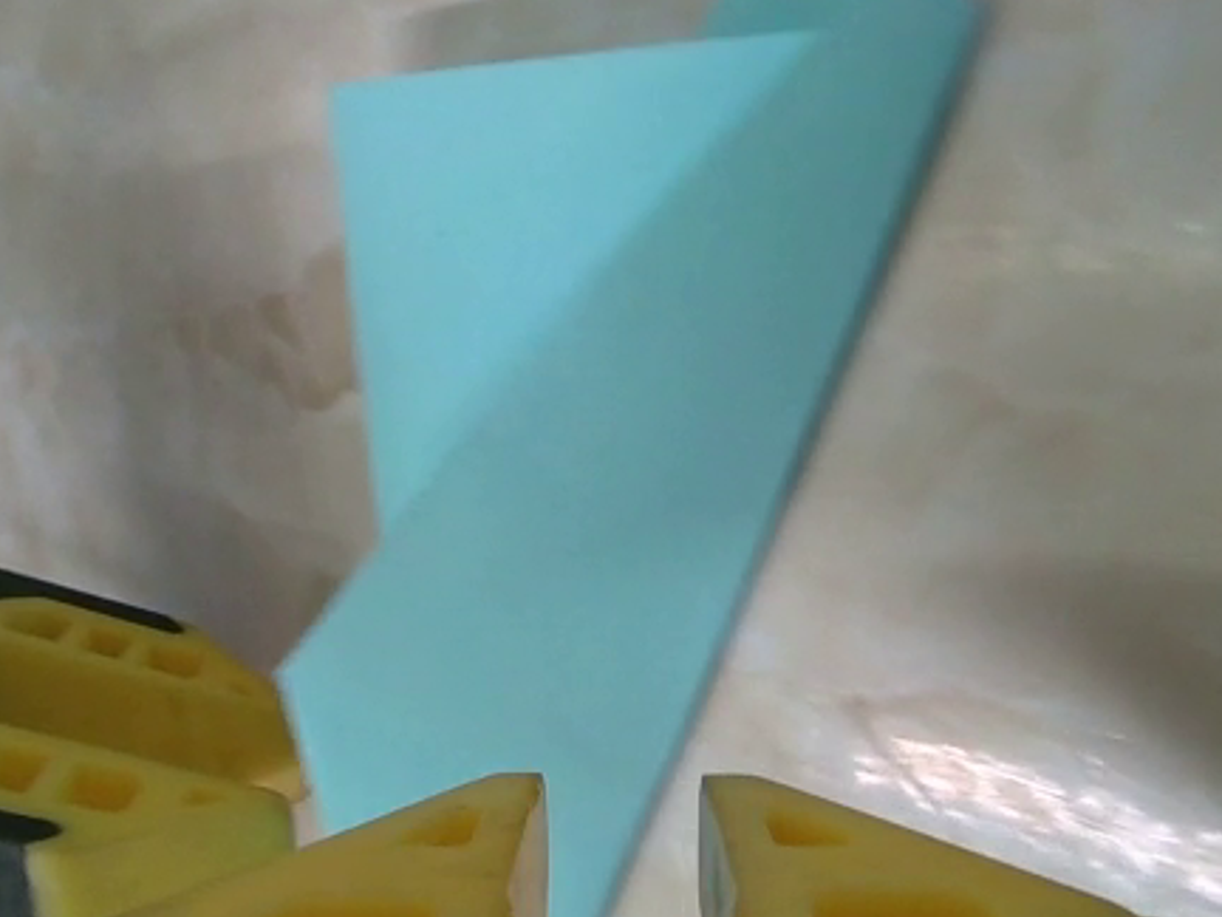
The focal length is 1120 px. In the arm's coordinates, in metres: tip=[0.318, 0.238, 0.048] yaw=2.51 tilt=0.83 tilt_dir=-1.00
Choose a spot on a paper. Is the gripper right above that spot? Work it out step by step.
Paper: at (620, 250)
Spot straight below the gripper: (869, 696)
Error right in the picture ≈ -0.030 m
Error up in the picture ≈ 0.046 m
Picture right, in the arm's axes = (cos(yaw), sin(yaw)) = (cos(2.51), sin(2.51)) = (-0.807, 0.590)
Picture up, in the arm's axes = (-sin(yaw), cos(yaw)) = (-0.590, -0.807)
Move = error right × picture right + error up × picture up = -0.030 × (-0.807, 0.590) + 0.046 × (-0.590, -0.807) = (-0.003, -0.055) m
Goal = tip + move = (0.318, 0.238) + (-0.003, -0.055) = (0.315, 0.183) m
Distance to move = √((-0.003)² + (-0.055)²) = 0.055 m
Lined up (within 0.02 m)? 0.055 ≥ 0.02, so no
